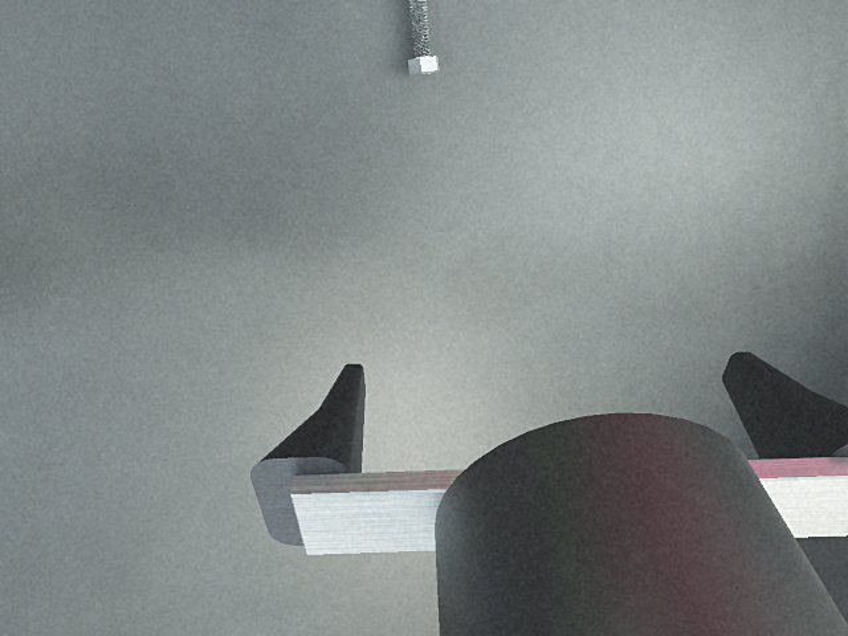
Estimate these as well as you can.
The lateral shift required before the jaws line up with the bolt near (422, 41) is four centimetres left.
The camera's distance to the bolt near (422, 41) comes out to eighteen centimetres.
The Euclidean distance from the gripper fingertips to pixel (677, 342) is fourteen centimetres.
